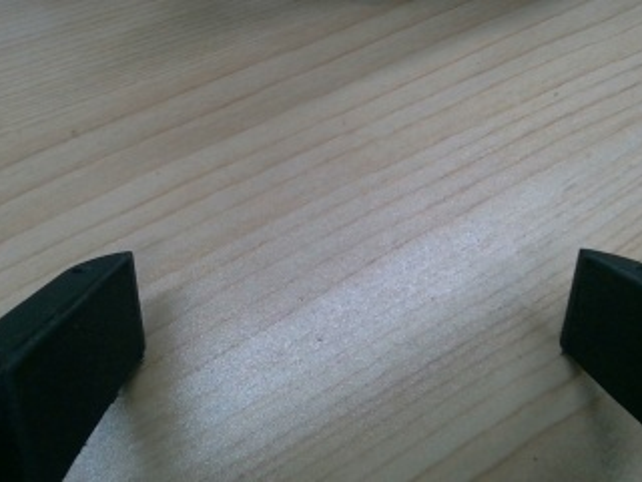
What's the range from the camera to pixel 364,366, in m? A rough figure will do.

approximately 0.11 m

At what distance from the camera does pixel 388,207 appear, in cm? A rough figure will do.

approximately 14 cm

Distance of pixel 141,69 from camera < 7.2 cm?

no

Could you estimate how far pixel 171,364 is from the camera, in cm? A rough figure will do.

approximately 11 cm

